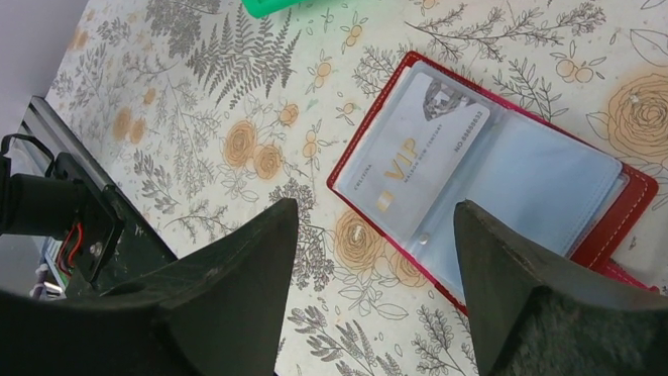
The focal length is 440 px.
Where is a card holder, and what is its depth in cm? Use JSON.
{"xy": [490, 156], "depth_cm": 22.4}
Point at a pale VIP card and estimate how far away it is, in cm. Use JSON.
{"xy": [431, 127], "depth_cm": 24.8}
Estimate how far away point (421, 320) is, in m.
0.24
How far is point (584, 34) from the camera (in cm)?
22.4
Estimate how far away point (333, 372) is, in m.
0.26
